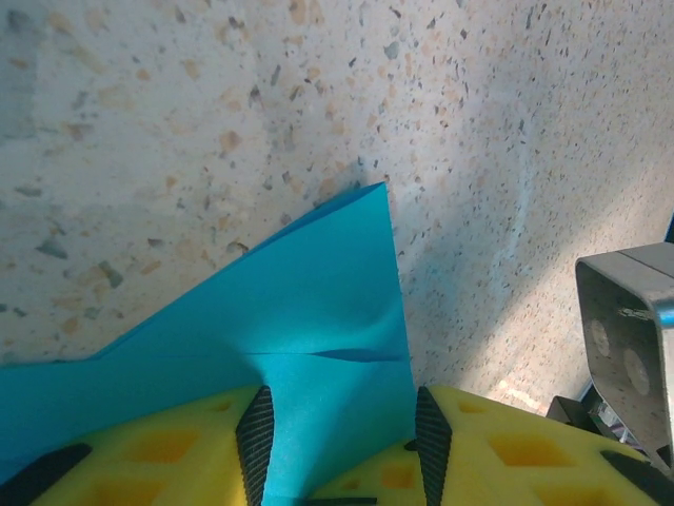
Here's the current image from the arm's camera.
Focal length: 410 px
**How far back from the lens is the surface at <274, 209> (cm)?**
7.9 cm

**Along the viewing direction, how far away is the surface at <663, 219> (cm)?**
41.7 cm

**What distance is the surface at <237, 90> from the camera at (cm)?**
6.7 cm

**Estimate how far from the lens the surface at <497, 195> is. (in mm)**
143 mm

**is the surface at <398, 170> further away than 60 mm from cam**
yes

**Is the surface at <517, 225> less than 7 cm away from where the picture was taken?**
no

